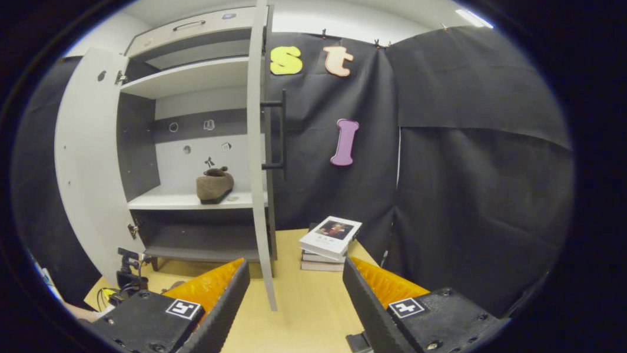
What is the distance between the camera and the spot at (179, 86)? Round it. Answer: 0.50 metres
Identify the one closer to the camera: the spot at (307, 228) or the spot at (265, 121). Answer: The spot at (265, 121)
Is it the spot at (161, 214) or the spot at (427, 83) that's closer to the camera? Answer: The spot at (161, 214)
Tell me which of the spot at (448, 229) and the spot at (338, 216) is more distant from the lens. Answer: The spot at (338, 216)
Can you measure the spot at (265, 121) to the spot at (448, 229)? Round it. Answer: 1.00 metres
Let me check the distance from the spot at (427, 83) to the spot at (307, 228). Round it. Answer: 1.19 metres
